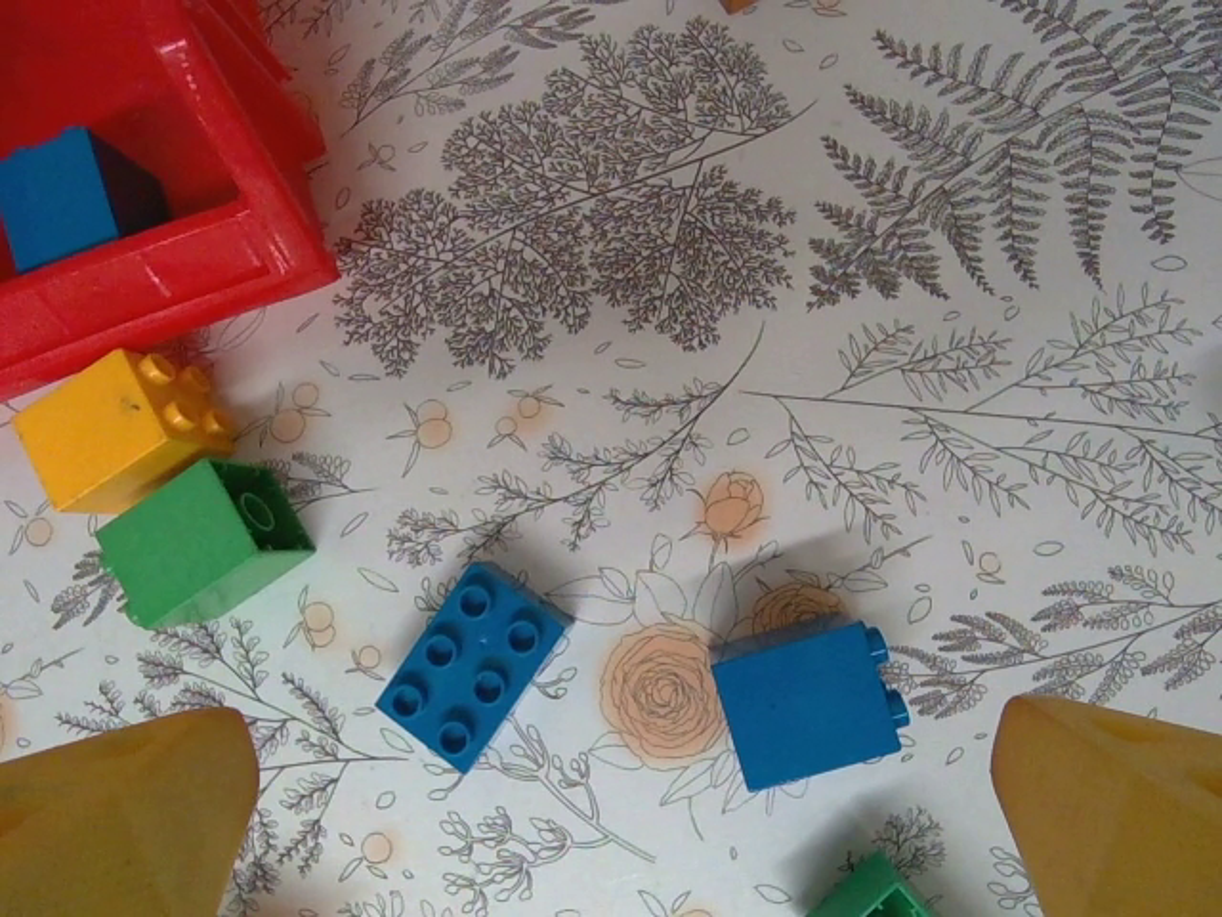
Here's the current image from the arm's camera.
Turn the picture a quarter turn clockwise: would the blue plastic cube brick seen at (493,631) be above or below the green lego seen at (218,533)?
Below
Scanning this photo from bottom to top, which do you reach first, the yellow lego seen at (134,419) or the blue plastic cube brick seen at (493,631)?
The blue plastic cube brick
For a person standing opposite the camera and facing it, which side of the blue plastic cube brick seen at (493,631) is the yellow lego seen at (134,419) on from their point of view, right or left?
Right
